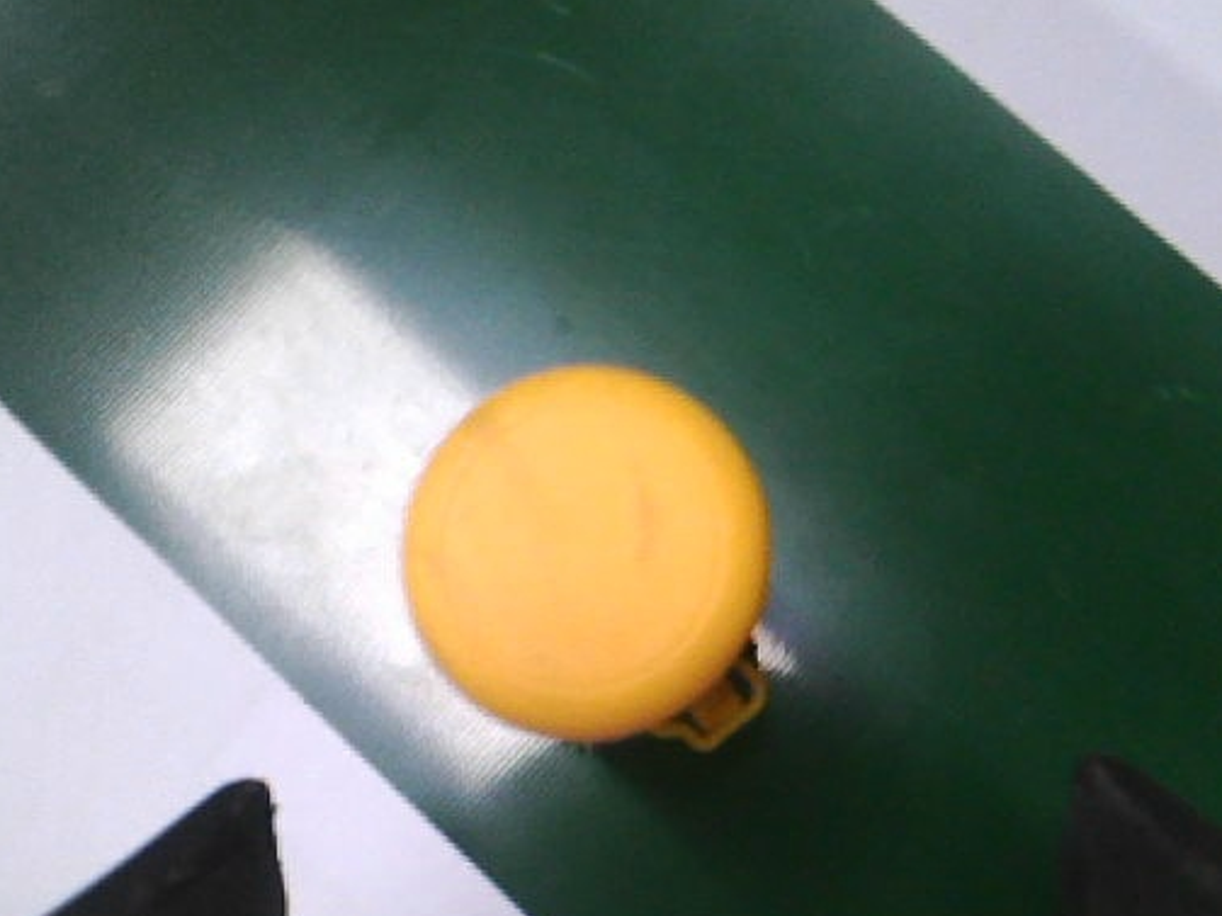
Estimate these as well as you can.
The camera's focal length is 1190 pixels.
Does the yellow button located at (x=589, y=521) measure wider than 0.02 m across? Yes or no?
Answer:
yes
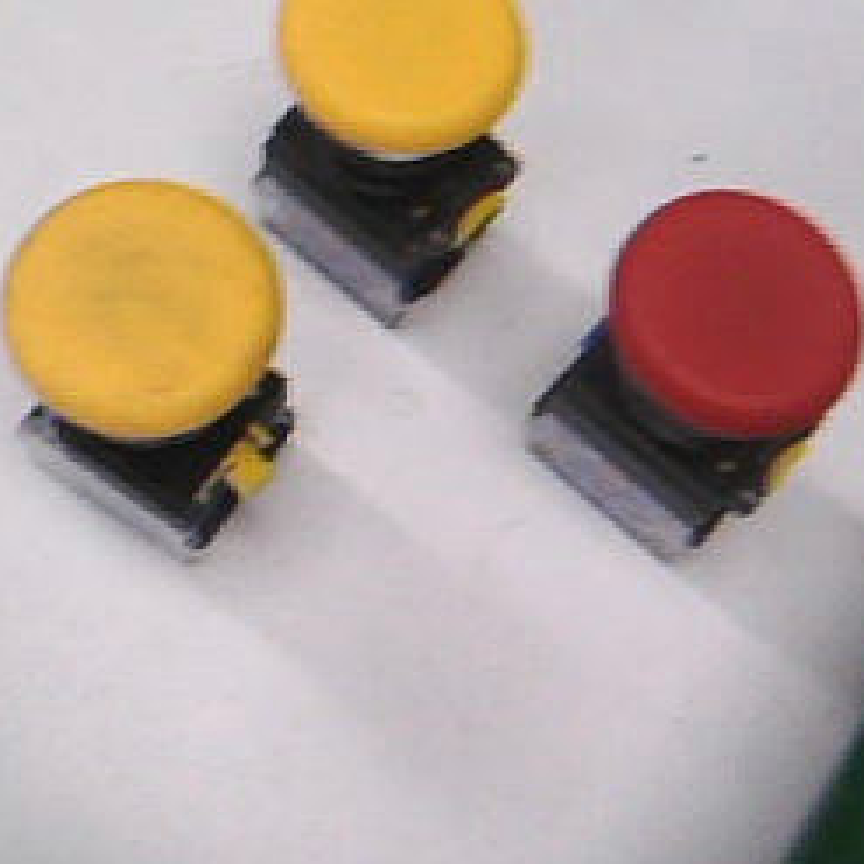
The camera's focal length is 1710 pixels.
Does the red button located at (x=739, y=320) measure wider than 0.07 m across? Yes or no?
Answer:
no
